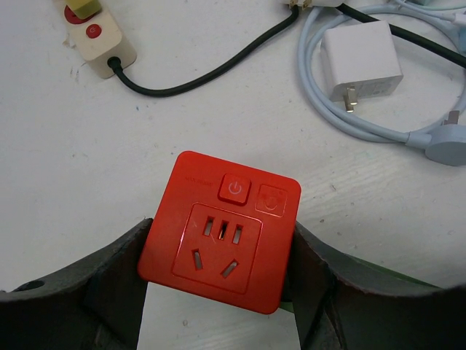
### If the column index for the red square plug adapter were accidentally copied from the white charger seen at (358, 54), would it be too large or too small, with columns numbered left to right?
Too large

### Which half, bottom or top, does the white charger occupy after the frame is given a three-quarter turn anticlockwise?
Bottom

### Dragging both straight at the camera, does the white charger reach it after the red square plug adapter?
Yes

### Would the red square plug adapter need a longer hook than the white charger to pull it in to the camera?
No

